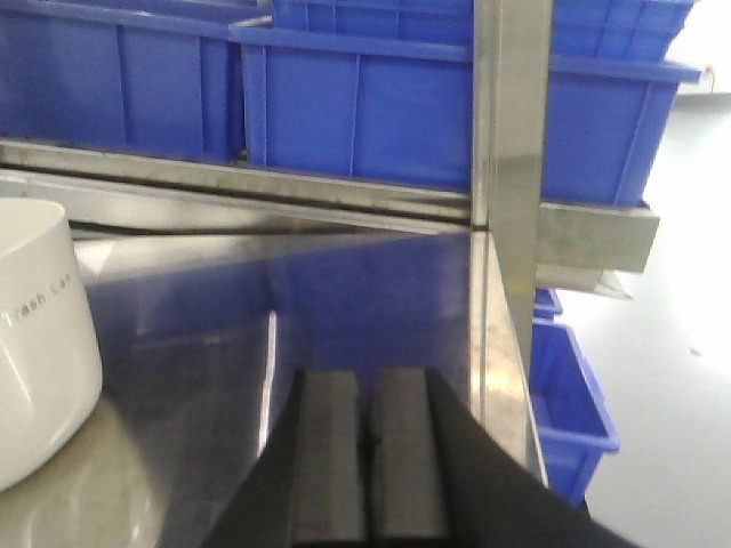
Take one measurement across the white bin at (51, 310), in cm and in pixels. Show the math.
Actual size ~ 13.3 cm
Endpoints: (51, 201), (51, 457)
Apparent size = 457 - 201 = 256 px
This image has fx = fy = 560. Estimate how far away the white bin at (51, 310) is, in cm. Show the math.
Depth = focal length * actual size / apparent size = 560 * 13.3 / 256 = 29.1 cm
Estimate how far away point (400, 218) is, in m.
0.574
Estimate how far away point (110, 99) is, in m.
0.664
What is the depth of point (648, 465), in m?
1.190
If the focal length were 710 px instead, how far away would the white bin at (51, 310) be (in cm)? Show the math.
Depth = focal length * actual size / apparent size = 710 * 13.3 / 256 = 36.9 cm
